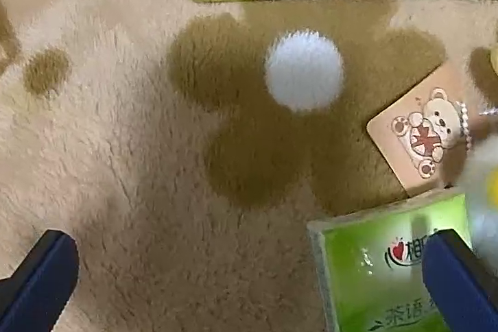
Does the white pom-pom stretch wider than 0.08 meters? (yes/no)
No
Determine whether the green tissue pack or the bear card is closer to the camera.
Looks like the green tissue pack.
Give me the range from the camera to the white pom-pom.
0.175 meters.
